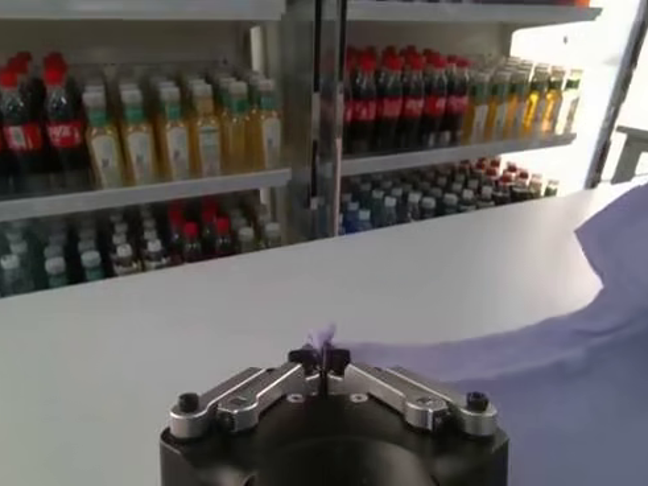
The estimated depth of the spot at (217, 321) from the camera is 38.6 centimetres.
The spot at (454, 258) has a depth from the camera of 51.1 centimetres.
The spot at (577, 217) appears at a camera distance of 63.5 centimetres.
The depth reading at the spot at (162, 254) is 97.0 centimetres.
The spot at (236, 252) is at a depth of 106.0 centimetres.
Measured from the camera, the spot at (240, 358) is 34.4 centimetres away.
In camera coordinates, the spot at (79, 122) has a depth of 81.8 centimetres.
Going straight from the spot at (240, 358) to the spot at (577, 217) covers 52.7 centimetres.
